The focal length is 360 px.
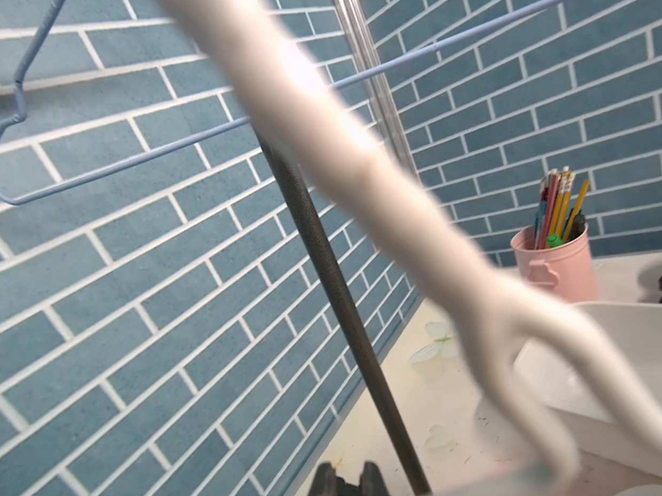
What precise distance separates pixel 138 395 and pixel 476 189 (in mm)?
650

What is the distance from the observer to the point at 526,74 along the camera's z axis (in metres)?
0.589

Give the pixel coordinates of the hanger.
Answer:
[285,82]

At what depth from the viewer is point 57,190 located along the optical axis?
337 millimetres

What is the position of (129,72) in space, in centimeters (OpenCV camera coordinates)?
(-21.7, -17.7, 40.7)

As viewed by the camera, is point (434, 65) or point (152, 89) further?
point (434, 65)

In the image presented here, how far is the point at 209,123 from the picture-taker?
467 mm

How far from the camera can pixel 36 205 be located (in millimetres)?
332

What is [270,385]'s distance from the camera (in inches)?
18.50

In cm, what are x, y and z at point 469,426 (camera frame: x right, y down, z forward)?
(16.5, 19.8, 40.9)

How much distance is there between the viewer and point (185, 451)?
14.96 inches

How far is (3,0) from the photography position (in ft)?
1.115

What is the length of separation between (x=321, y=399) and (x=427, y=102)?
0.548 meters

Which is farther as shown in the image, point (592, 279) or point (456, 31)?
point (456, 31)

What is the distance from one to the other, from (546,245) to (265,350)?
0.402 meters

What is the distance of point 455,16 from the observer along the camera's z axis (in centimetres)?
61.9

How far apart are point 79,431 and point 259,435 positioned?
196 millimetres

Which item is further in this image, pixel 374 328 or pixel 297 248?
pixel 374 328
